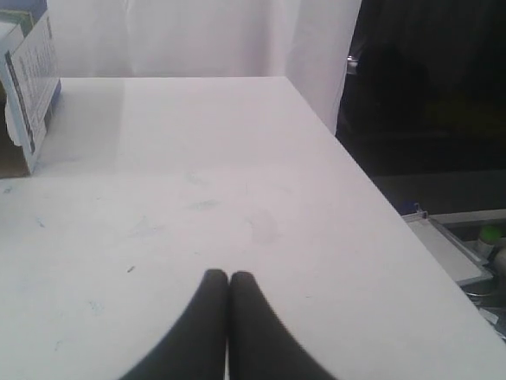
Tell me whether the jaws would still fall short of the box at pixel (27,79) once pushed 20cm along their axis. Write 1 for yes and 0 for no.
1
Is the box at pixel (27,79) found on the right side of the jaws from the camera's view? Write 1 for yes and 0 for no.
0
